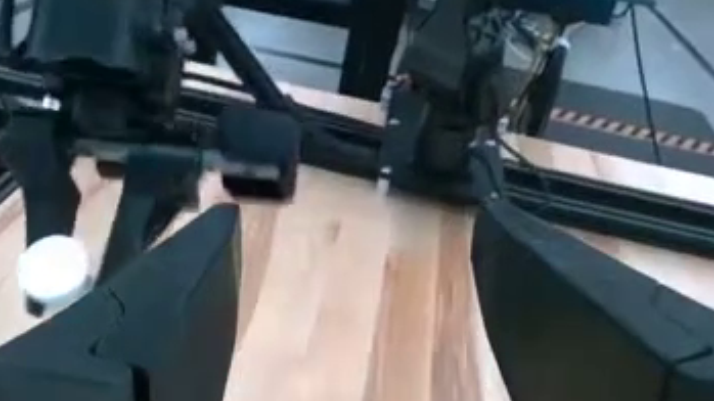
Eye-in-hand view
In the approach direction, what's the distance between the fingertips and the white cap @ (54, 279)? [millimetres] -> 128 mm.
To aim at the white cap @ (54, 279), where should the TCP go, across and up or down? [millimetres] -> Left: 109 mm and down: 98 mm.
